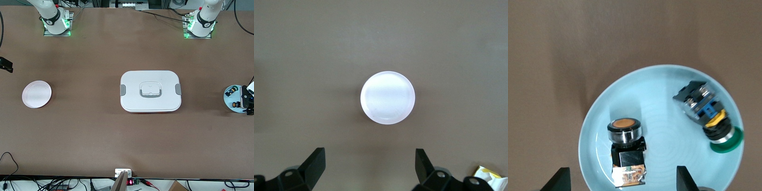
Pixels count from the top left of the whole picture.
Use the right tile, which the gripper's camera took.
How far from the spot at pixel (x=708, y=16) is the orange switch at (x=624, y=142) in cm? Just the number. 16.0
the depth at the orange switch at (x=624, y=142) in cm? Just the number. 17.8
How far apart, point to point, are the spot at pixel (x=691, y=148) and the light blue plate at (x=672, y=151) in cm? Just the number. 2.4
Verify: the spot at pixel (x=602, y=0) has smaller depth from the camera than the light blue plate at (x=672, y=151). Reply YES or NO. YES
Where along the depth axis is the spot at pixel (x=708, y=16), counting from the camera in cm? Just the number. 19.6
